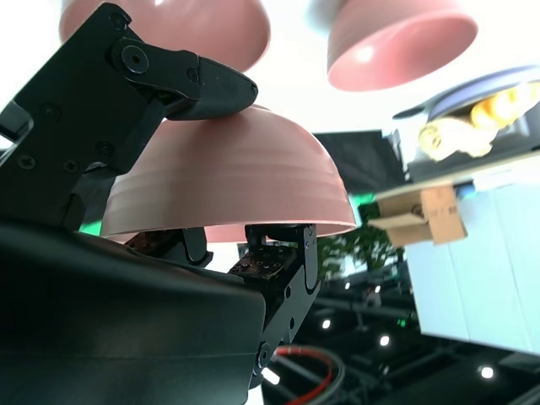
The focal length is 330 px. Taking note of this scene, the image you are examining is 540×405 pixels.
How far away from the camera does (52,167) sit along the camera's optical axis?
0.063 m

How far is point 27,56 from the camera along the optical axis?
274mm

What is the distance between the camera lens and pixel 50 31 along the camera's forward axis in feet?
0.824

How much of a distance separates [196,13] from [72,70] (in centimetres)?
20.9

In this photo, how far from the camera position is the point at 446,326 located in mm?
2137

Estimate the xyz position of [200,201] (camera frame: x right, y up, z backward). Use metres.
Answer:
(-0.022, 0.001, -0.102)

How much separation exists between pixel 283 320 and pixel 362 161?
0.839 m

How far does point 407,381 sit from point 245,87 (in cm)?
468.4

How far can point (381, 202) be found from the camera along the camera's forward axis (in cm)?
194.5

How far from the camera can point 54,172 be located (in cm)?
6.3

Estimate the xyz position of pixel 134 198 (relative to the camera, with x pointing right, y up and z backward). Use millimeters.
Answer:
(-45, 2, -109)

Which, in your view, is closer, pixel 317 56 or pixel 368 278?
pixel 317 56

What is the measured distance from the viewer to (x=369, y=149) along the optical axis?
0.893 m

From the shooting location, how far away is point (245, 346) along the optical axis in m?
0.082

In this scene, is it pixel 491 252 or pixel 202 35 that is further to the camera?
pixel 491 252

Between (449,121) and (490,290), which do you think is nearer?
(449,121)

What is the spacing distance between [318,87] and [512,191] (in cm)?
155.2
